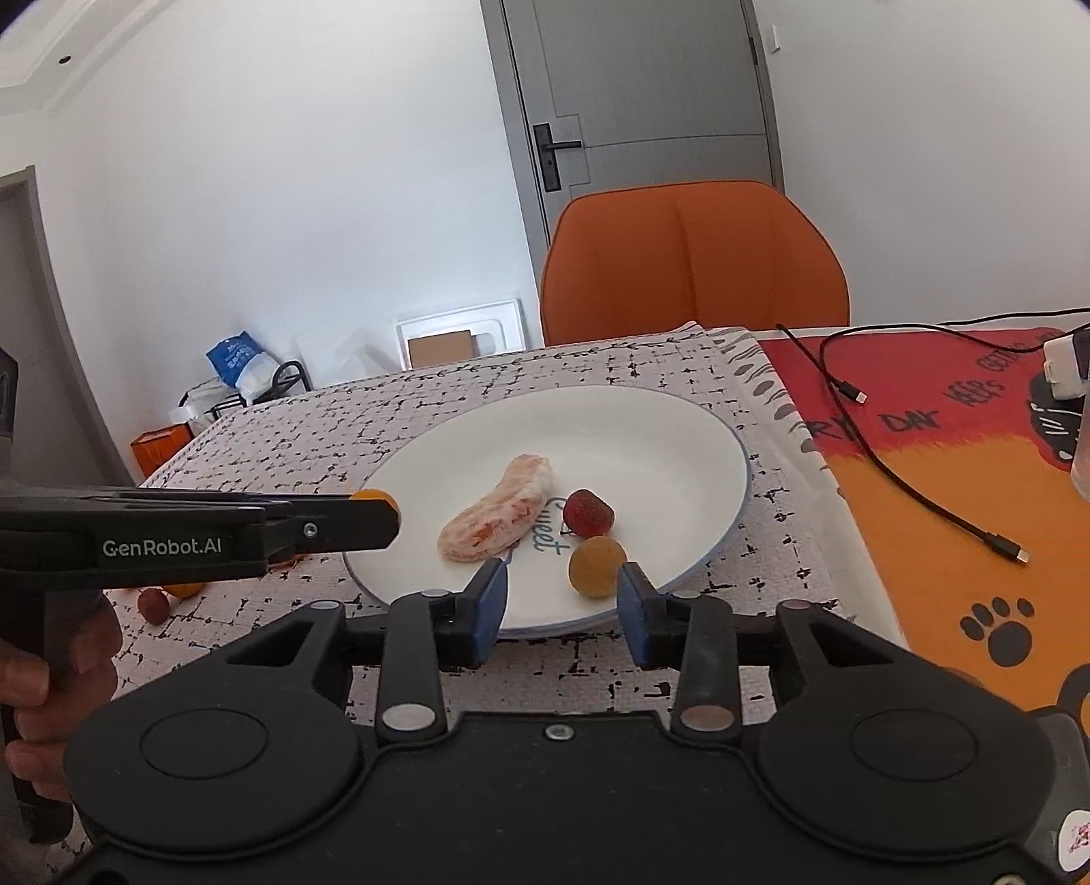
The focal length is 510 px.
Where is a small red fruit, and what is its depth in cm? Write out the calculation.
Pixel: (588, 515)
Opposite edges: (567, 500), (608, 533)
Apparent span = √((608 - 567)² + (533 - 500)²) = 53 px
Real span ≈ 2.6 cm
Depth = focal length × real span / apparent span = 510 × 2.6 / 53 = 25.0 cm
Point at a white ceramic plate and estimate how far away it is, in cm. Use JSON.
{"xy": [660, 459], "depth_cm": 28.0}
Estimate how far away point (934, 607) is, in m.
0.173
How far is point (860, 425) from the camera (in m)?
0.310
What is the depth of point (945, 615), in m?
0.167
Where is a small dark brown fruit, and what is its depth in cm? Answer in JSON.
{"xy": [153, 603], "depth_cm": 23.8}
